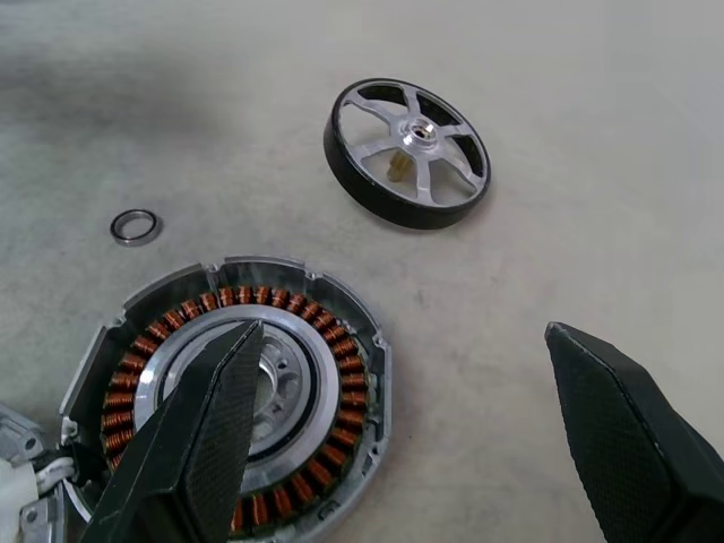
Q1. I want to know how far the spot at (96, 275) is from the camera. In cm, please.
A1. ~17.5 centimeters

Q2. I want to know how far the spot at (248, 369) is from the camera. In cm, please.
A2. ~9.2 centimeters

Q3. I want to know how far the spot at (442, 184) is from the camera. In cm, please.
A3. ~21.9 centimeters

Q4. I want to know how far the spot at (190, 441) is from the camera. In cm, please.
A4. ~6.5 centimeters

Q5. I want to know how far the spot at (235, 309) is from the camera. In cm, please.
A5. ~14.4 centimeters

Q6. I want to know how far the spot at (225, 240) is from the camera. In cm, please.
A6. ~19.3 centimeters

